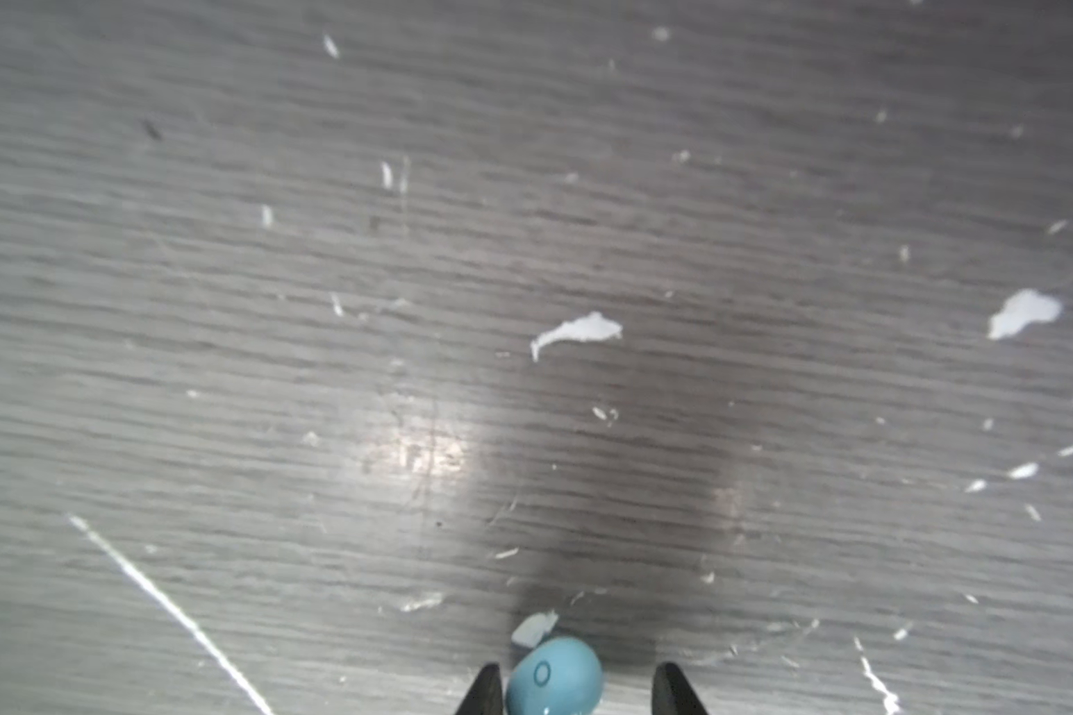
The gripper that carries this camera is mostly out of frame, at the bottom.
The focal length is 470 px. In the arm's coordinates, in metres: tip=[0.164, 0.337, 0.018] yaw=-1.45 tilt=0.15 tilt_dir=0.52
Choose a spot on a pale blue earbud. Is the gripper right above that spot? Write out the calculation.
Pale blue earbud: at (553, 688)
Going straight down, the gripper lands at: (590, 686)
Gap right in the image ≈ -0.006 m
Gap up in the image ≈ 0.005 m
Image right, in the arm's axes = (cos(yaw), sin(yaw)) = (cos(-1.45), sin(-1.45)) = (0.121, -0.993)
Image up, in the arm's axes = (-sin(yaw), cos(yaw)) = (0.993, 0.121)
Move = gap right * image right + gap up * image up = -0.006 * (0.121, -0.993) + 0.005 * (0.993, 0.121) = (0.004, 0.007) m
New position = tip + move = (0.164, 0.337) + (0.004, 0.007) = (0.168, 0.344) m
Distance to move = sqrt(0.004^2 + 0.007^2) = 0.008 m
Lined up (within 0.02 m)? 0.008 < 0.02, so yes
